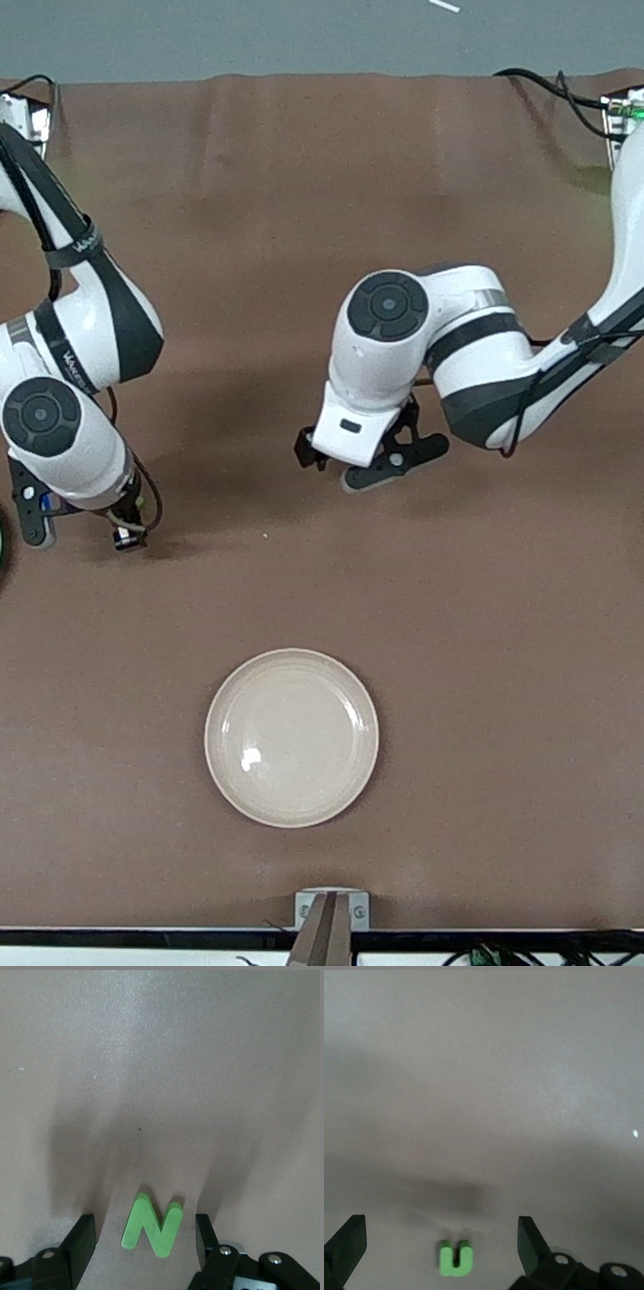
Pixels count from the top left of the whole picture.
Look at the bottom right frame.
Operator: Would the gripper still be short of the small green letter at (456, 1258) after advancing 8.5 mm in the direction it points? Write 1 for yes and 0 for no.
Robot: 1
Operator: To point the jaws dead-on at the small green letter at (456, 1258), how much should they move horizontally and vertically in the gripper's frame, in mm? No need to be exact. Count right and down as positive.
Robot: (9, 31)
